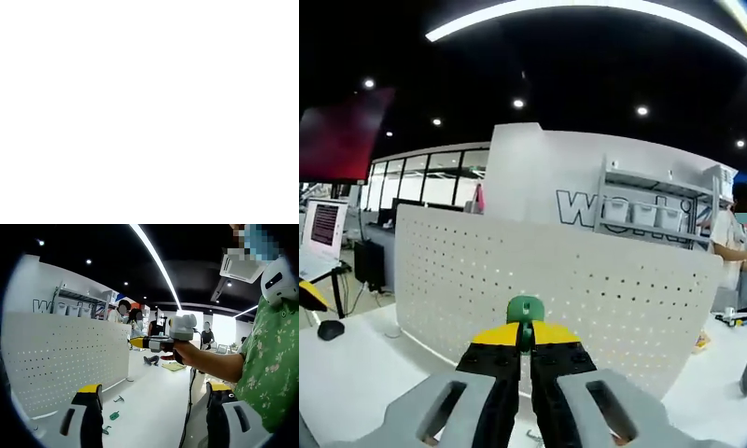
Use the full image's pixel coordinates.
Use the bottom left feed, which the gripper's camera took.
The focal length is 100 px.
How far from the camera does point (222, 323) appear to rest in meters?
4.95

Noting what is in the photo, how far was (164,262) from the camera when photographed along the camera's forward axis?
6.810 feet

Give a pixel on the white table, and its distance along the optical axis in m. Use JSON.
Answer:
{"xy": [149, 404], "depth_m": 0.405}

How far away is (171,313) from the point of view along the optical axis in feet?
20.16

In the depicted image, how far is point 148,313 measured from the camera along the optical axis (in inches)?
215.82

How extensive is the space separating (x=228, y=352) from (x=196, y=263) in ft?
11.64

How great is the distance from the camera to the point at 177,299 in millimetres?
4016

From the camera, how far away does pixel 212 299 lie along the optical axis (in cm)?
378.7

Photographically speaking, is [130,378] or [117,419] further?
[130,378]

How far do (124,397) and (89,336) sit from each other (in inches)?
13.54

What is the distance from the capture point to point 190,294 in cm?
390.0

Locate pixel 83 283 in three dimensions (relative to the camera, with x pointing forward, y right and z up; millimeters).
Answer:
(2048, -2046, 1651)

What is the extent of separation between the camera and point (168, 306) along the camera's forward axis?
241.19 inches

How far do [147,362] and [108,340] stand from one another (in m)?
0.60

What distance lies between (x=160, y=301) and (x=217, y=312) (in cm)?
363.5

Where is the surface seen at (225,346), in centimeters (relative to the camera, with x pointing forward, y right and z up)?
(345.3, 316.4, -34.4)

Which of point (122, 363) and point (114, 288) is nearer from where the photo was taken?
point (122, 363)

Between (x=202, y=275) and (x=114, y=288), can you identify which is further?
(x=114, y=288)
